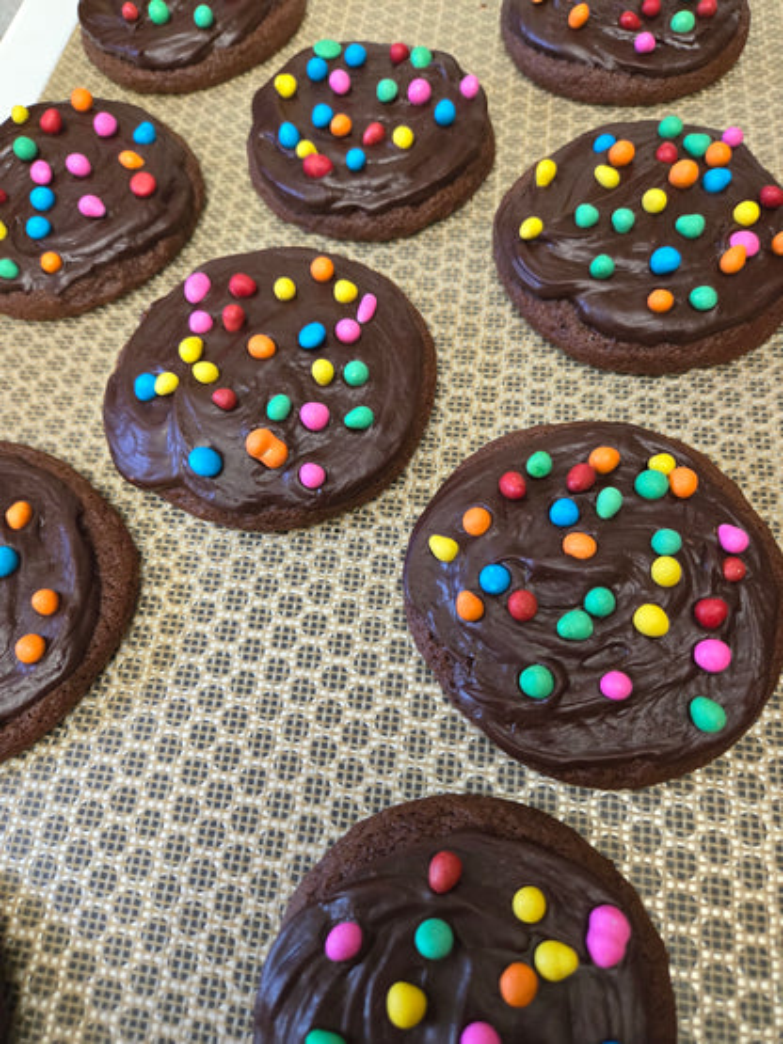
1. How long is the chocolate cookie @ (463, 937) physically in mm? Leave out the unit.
70
